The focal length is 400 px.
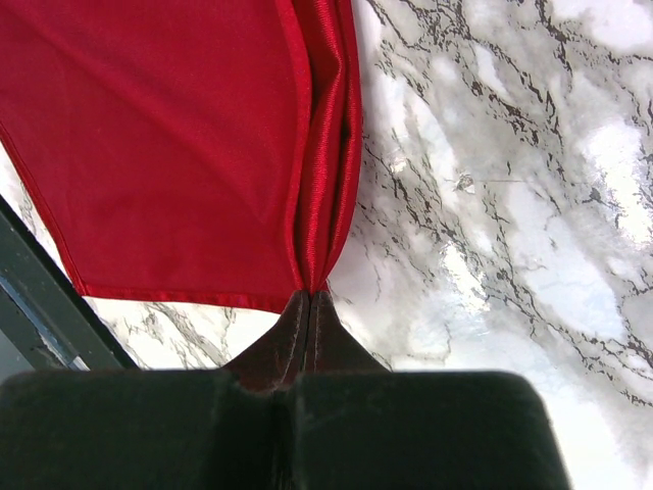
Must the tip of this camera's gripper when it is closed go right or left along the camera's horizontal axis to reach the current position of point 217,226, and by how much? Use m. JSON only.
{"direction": "left", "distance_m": 0.049}

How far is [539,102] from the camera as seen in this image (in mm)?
130

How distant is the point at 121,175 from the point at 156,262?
52 mm

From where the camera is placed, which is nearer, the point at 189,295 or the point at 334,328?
the point at 334,328

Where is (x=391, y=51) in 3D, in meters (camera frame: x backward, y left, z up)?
(-0.140, -0.022, 0.069)

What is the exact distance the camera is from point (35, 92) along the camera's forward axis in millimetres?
211

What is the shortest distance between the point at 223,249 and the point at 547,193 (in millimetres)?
147

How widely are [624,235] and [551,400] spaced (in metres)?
0.083

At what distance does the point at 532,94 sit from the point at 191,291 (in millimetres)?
193

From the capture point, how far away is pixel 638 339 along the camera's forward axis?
5.96 inches

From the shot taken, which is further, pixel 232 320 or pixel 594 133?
pixel 232 320

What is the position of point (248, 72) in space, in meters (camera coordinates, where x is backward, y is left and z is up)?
(-0.157, 0.032, 0.069)

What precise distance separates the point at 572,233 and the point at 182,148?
0.167 metres

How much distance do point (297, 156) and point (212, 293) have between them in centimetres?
10.6

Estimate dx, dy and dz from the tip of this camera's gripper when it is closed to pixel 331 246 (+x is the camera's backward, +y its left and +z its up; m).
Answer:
(-0.014, -0.007, 0.020)

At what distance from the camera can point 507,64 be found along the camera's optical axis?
129mm

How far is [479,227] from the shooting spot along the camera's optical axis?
0.511 feet

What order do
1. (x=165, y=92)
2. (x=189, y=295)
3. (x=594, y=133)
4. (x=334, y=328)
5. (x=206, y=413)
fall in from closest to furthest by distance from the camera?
(x=206, y=413) → (x=334, y=328) → (x=594, y=133) → (x=165, y=92) → (x=189, y=295)

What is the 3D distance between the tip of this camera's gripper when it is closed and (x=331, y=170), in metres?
0.049

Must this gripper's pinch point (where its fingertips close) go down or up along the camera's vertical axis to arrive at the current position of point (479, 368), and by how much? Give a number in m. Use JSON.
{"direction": "down", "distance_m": 0.036}

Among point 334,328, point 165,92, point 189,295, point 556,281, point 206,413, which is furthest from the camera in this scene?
point 189,295

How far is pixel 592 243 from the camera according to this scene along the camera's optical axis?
142 mm

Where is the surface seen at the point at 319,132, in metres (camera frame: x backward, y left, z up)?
(-0.146, 0.003, 0.042)

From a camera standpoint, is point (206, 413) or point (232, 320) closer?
point (206, 413)

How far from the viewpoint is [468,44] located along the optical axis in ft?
0.427

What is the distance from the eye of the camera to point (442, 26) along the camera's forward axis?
0.131 m

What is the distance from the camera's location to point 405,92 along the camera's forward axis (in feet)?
0.473
